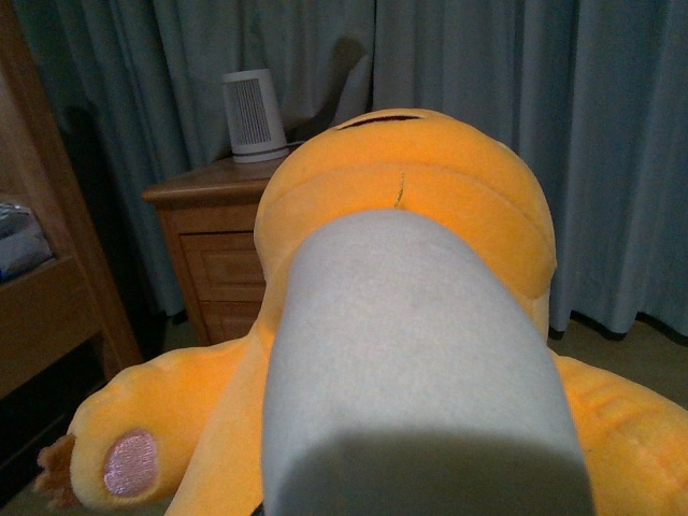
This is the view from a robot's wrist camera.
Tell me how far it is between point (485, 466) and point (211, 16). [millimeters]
Approximately 1104 mm.

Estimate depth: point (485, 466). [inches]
About 2.8 in from the camera.

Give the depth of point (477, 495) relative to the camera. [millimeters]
Its depth is about 70 mm.

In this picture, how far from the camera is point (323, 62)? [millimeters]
That's 958 mm.

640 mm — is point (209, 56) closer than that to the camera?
nope

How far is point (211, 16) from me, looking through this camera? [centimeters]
Roughly 95.0 cm from the viewpoint.

